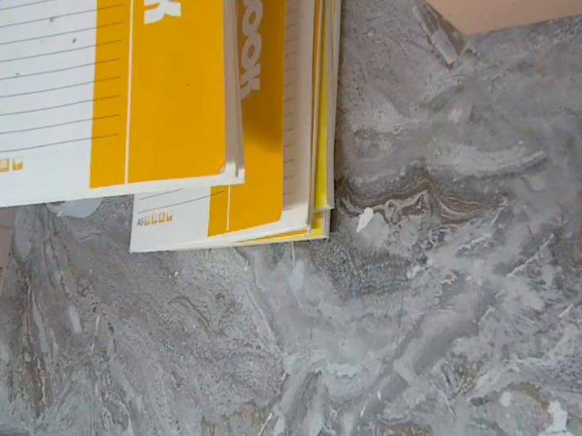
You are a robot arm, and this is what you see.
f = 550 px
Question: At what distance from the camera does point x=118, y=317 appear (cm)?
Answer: about 42 centimeters

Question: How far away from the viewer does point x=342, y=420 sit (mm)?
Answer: about 261 millimeters

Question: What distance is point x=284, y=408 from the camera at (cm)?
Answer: about 29 centimeters

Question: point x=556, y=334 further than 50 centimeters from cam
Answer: no

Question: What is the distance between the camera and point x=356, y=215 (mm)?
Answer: about 280 millimeters

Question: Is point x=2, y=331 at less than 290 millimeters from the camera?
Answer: no

